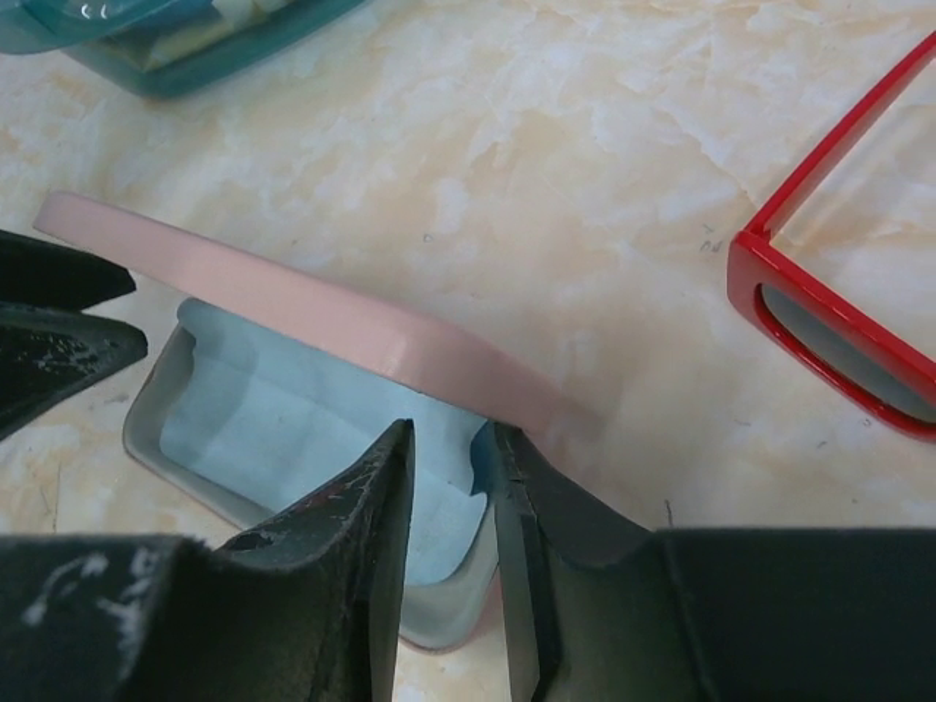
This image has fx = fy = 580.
Prompt: Is the lid seen at x=420, y=351 at a distance of less than 3 cm from the tips of the gripper fingers?
Response: no

Prompt: teleop check: sideways distance from claw to the light blue cloth seen at x=274, y=416 in centimetres? Tell me briefly.
Response: Should be 7 cm to the left.

Prompt: Does the TCP fall short of the light blue cloth seen at x=274, y=416 after 9 cm along its heading?
Response: no

